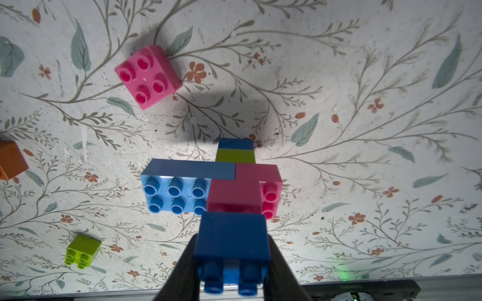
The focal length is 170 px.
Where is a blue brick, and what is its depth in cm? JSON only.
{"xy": [231, 252], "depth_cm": 7.1}
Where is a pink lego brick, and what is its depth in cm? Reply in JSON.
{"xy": [146, 73], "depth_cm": 11.9}
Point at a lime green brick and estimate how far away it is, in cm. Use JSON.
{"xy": [82, 249], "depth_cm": 22.3}
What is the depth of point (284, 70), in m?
0.134
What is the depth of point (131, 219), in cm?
21.8
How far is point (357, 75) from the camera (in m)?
0.134
